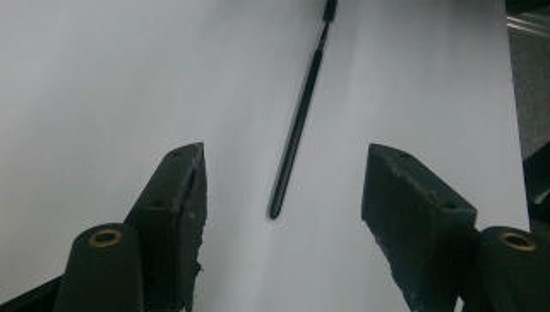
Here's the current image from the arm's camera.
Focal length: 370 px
The wand at pixel (x=302, y=115) sits deeper in the scene than the spot at (x=163, y=259), by 15.2 centimeters.
The spot at (x=312, y=40) sits deeper in the scene than the spot at (x=328, y=199), by 4.3 centimeters.
The spot at (x=26, y=103) is at a depth of 19.9 centimeters.
The real-world distance between the wand at pixel (x=302, y=115) and the spot at (x=191, y=62) is approximately 7.7 centimeters.
In this image, the depth of the spot at (x=191, y=62) is roughly 22.8 centimeters.
Measured from the camera, the spot at (x=514, y=191) is 23.2 centimeters away.
From the lens, the spot at (x=220, y=191) is about 20.0 centimeters away.
